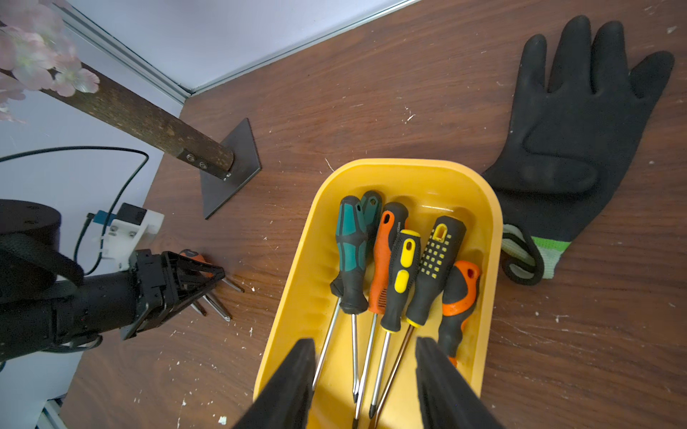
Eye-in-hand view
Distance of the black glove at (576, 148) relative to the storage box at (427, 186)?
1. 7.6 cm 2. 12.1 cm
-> 2
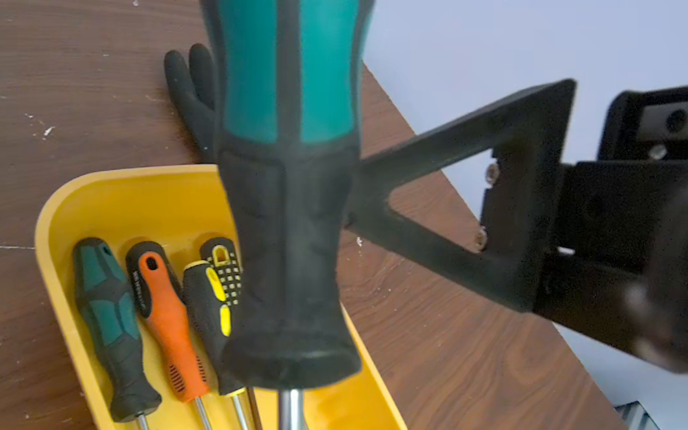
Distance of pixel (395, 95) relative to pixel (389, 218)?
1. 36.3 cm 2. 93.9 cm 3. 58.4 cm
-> 3
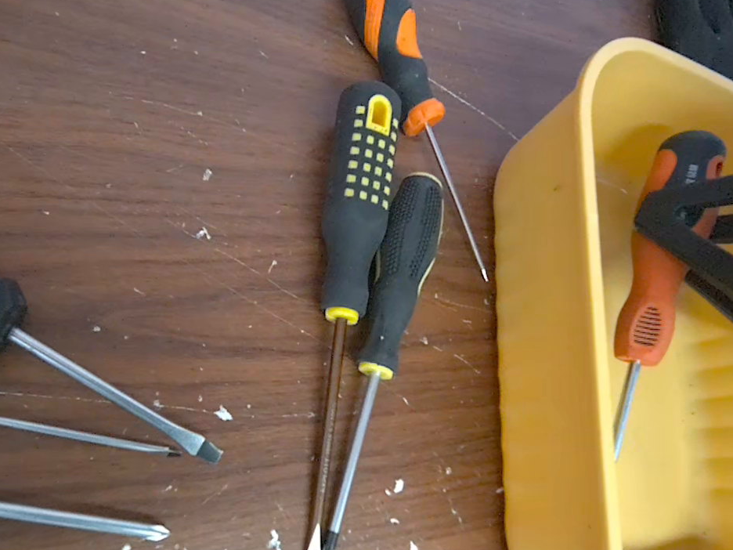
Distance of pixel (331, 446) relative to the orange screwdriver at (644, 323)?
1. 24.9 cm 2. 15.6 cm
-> 2
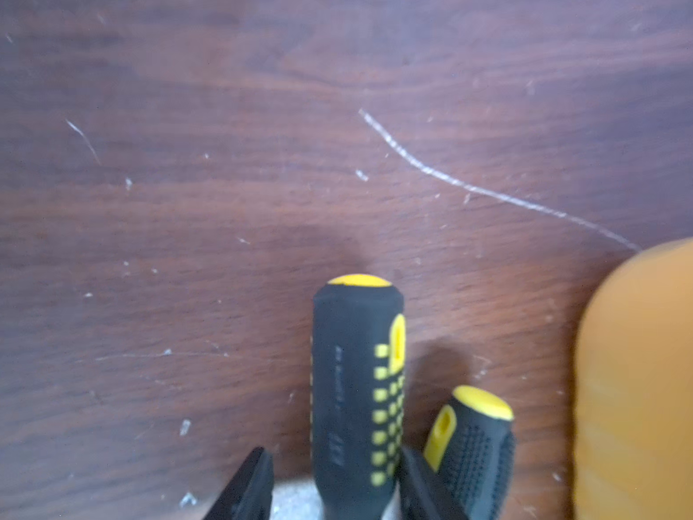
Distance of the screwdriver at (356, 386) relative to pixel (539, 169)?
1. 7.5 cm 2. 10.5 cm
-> 2
